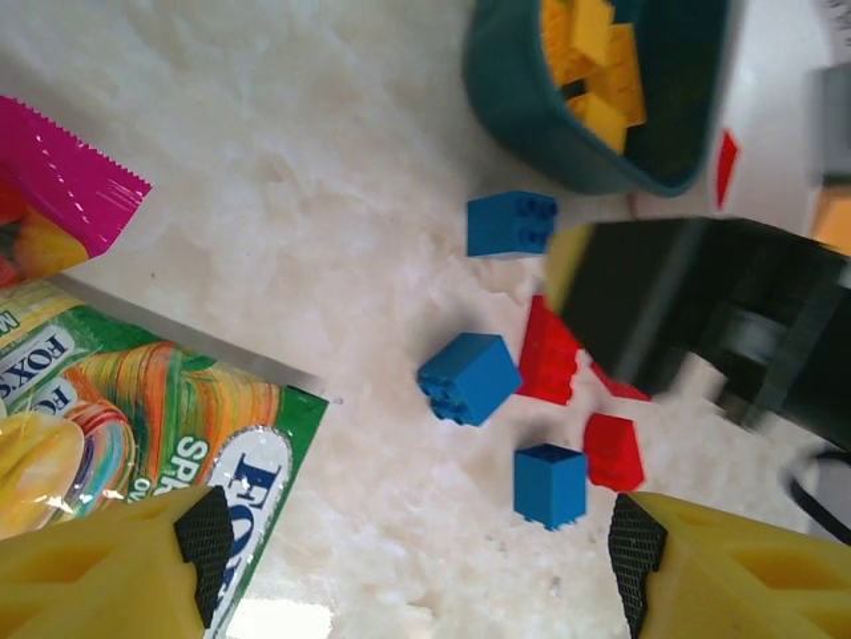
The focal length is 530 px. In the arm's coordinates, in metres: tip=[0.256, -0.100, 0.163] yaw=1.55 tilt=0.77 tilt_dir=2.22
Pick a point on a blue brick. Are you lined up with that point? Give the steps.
Blue brick: at (551, 485)
Going straight down, the gripper lands at: (213, 412)
Error right in the image: about 0.186 m
Error up in the image: about -0.060 m
Image right, in the arm's axes = (cos(yaw), sin(yaw)) = (cos(1.55), sin(1.55)) = (0.021, 1.000)
Image up, in the arm's axes = (-sin(yaw), cos(yaw)) = (-1.000, 0.021)
Move = error right * image right + error up * image up = 0.186 * (0.021, 1.000) + (-0.060) * (-1.000, 0.021) = (0.064, 0.185) m
Goal = tip + move = (0.256, -0.100) + (0.064, 0.185) = (0.320, 0.085) m
Distance to move = sqrt(0.064^2 + 0.185^2) = 0.196 m
Lined up (within 0.02 m)? 0.196 >= 0.02, so no
